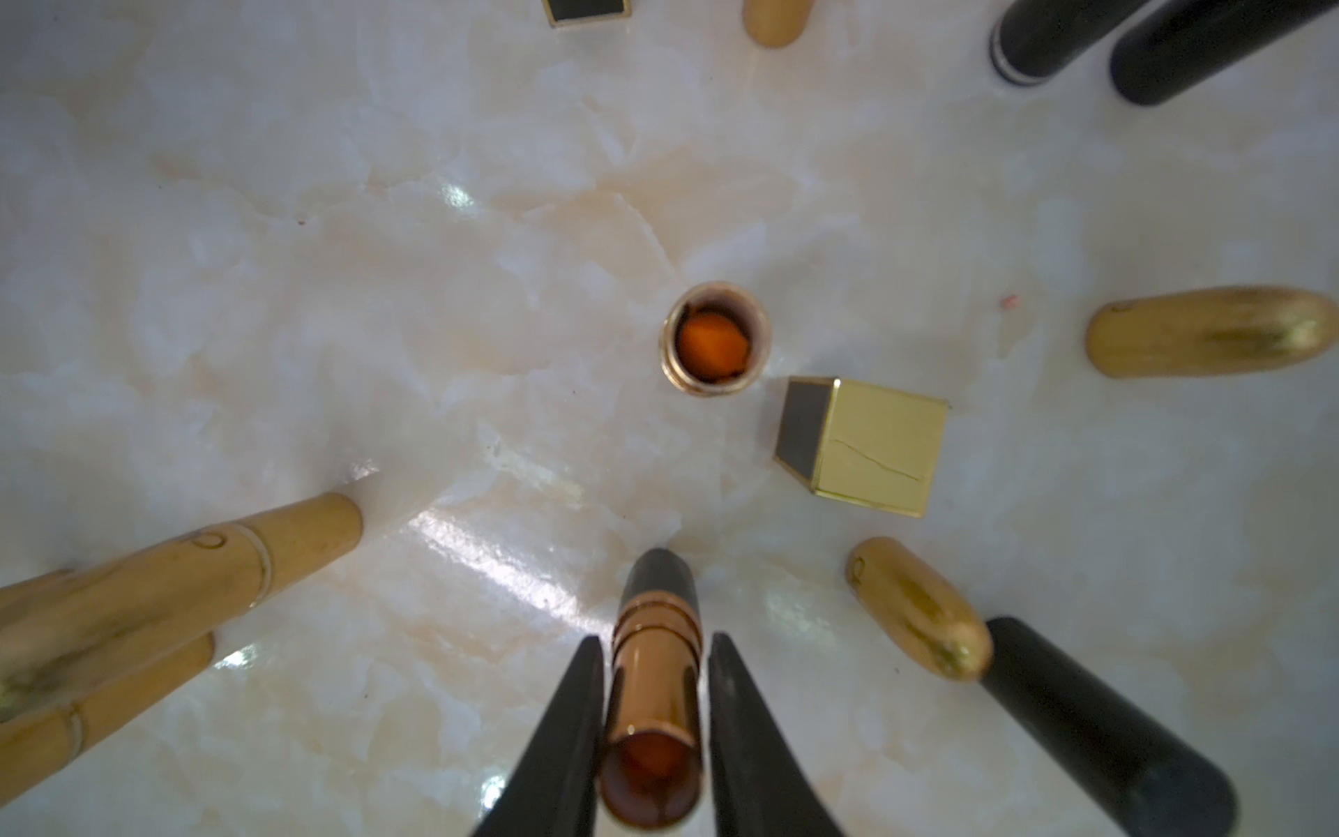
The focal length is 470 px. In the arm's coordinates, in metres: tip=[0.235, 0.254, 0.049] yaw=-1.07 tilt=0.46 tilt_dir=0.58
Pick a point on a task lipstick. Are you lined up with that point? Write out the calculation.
Task lipstick: at (653, 709)
Going straight down, the gripper lands at: (657, 668)
Offset right in the picture ≈ 0.001 m
Offset up in the picture ≈ 0.008 m (measured in the arm's xy plane; from this camera angle, the point appears below the landing spot)
Picture right, in the arm's axes = (cos(yaw), sin(yaw)) = (cos(-1.07), sin(-1.07)) = (0.480, -0.877)
Picture up, in the arm's axes = (-sin(yaw), cos(yaw)) = (0.877, 0.480)
Move = offset right · picture right + offset up · picture up = 0.001 · (0.480, -0.877) + 0.008 · (0.877, 0.480) = (0.007, 0.003) m
New position = tip + move = (0.235, 0.254) + (0.007, 0.003) = (0.242, 0.257) m
Distance to move = √(0.007² + 0.003²) = 0.008 m
Lined up (within 0.02 m)? 0.008 < 0.02, so yes
